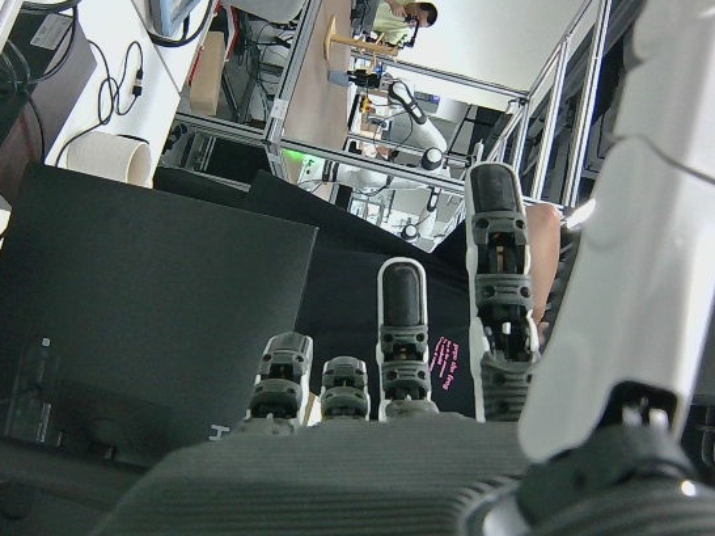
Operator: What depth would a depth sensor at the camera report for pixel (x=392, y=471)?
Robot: 8 cm
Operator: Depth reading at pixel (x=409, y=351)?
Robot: 25 cm
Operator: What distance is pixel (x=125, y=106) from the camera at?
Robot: 102 cm
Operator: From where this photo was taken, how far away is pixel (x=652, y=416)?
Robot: 8 cm
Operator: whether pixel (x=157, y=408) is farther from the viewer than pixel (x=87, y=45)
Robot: no
